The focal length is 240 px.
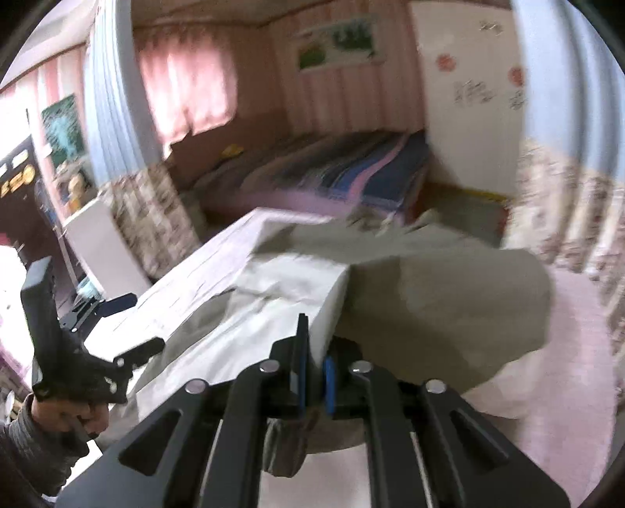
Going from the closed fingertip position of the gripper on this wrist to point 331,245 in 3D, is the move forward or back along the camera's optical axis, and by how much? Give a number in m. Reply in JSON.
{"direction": "forward", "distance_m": 0.306}

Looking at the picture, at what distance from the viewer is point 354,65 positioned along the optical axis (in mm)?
2413

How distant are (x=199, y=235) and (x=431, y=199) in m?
2.460

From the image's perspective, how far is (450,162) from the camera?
2.143 meters

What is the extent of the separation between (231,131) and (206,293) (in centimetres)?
309.0

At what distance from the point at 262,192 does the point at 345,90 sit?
2.253 metres

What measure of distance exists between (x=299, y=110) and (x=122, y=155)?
9.639 ft

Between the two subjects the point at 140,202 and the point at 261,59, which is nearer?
the point at 140,202

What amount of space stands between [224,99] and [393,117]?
2314 mm

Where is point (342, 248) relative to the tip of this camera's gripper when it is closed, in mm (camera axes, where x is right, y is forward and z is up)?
(51, 295, 53)

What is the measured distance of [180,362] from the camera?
1.086ft

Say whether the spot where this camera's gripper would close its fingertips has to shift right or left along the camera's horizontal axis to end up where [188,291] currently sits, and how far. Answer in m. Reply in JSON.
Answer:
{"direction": "left", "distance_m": 0.282}

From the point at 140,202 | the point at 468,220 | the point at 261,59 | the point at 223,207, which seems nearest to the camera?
the point at 140,202

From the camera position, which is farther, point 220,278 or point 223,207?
point 223,207

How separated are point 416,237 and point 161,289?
0.586m

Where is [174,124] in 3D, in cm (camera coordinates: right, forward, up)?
(-165.8, 220.1, 158.9)

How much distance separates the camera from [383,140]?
232.2 centimetres

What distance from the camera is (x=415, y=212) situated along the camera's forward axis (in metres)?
1.616

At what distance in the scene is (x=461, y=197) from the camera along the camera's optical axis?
2150 millimetres

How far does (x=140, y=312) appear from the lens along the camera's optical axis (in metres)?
0.455

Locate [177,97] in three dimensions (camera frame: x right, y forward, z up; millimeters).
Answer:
(-1640, 2098, 1948)

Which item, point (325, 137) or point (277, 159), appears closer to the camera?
point (277, 159)

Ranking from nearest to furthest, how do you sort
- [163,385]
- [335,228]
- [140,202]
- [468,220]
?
[163,385]
[335,228]
[140,202]
[468,220]

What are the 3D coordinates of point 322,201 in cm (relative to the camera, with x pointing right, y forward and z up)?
(5.7, 148.4, 35.6)

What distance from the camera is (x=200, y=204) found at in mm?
2346

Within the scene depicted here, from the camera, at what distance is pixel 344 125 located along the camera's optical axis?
3.162 meters

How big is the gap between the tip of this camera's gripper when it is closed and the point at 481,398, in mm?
237
